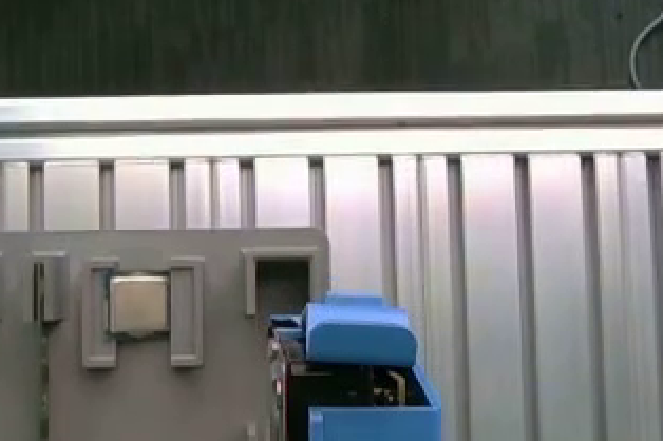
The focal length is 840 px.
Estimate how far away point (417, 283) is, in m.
0.476
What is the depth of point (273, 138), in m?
0.477
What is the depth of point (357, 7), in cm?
131.8
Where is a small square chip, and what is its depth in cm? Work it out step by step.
Pixel: (142, 311)
Edges: (139, 273), (139, 338)
Span in the image = 338 - 273 = 65 px
Real span ~ 3.5 cm
Depth = focal length * real span / span in the image = 840 * 3.5 / 65 = 45.2 cm
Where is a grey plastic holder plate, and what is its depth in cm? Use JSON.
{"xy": [142, 439], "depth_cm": 45.4}
